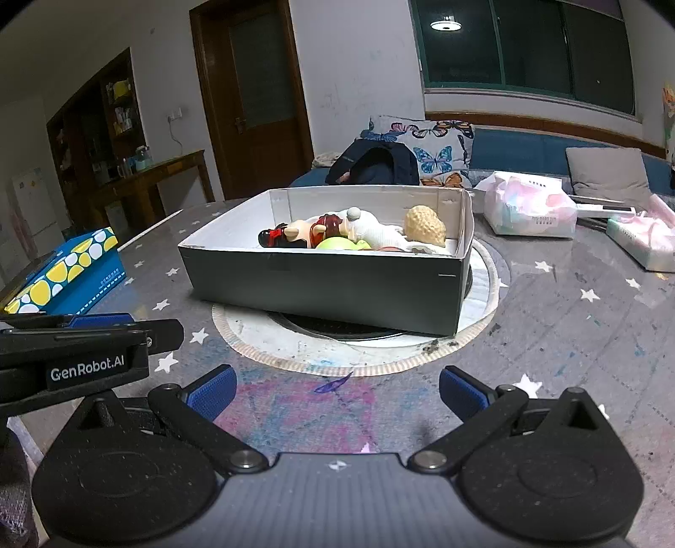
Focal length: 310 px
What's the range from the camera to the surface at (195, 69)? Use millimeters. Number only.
1861

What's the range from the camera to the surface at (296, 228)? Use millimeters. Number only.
324

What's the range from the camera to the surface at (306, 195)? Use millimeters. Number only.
424

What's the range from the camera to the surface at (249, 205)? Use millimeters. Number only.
408

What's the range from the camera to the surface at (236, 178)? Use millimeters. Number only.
2489

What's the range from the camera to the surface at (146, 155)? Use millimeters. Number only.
2221

